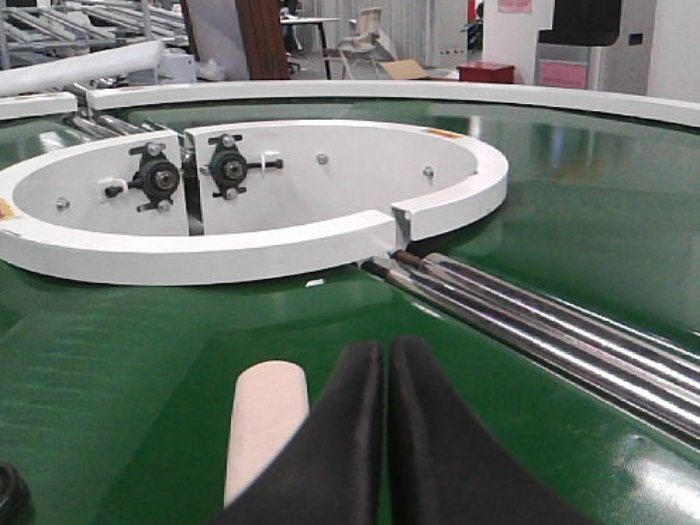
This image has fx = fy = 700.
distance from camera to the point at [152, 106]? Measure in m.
1.569 m

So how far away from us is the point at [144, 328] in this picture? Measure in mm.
562 mm

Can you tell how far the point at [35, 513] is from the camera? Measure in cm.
38.0 cm

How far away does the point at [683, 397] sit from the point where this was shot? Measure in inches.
17.8 in

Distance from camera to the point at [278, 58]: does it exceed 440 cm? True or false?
false

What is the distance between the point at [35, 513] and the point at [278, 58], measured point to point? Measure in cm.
184.9 cm

